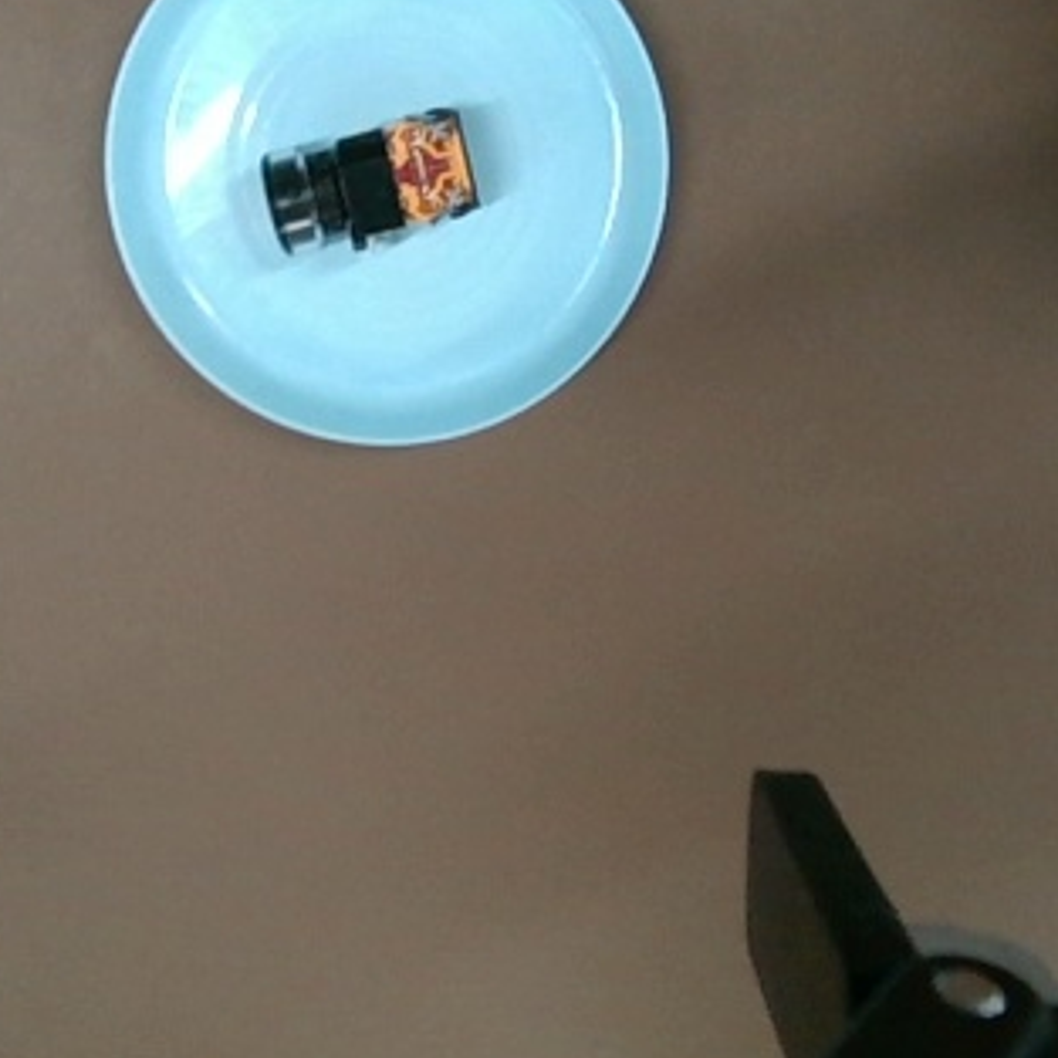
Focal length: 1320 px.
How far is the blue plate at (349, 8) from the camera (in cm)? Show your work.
Actual span: about 18.7 cm
Edge pixels: (106, 162), (667, 162)
Span in the image = 667 - 106 = 561 px
Depth = focal length * actual span / span in the image = 1320 * 18.7 / 561 = 44.0 cm
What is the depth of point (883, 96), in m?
0.447
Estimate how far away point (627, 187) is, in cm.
44.3
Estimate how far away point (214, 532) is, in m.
0.475
